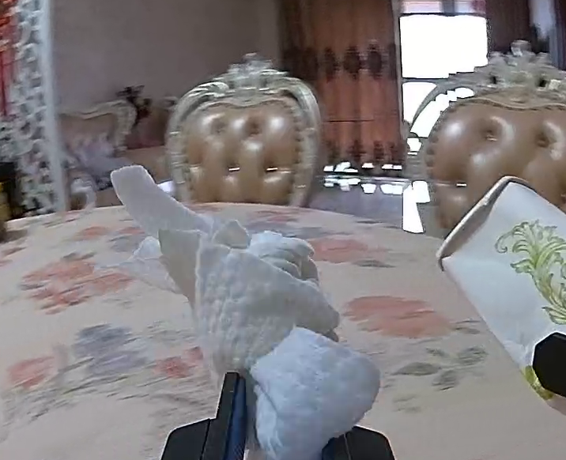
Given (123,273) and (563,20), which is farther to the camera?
(563,20)

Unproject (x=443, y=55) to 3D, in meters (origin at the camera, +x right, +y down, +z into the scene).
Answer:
(1.791, -1.974, 5.022)

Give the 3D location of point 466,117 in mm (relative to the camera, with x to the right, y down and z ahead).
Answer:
(431, -272, 1080)

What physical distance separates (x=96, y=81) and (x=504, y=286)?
13.170ft

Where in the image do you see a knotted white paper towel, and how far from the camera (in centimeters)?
(279,318), 11.7 centimeters

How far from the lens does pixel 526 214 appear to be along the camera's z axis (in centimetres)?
16.2

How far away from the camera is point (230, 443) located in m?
0.09

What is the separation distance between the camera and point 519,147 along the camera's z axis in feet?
3.29

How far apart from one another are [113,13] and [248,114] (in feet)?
9.94

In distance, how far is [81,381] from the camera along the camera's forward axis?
37.8 centimetres

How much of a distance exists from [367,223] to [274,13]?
5.58 m

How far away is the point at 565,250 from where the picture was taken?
0.14 meters

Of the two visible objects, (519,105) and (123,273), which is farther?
(519,105)

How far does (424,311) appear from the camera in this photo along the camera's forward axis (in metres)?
0.48

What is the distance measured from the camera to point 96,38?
3583 millimetres

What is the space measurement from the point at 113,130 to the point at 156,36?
48.64 inches

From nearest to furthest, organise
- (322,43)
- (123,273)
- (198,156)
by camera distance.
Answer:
(123,273)
(198,156)
(322,43)

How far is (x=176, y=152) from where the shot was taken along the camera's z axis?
1.58 meters
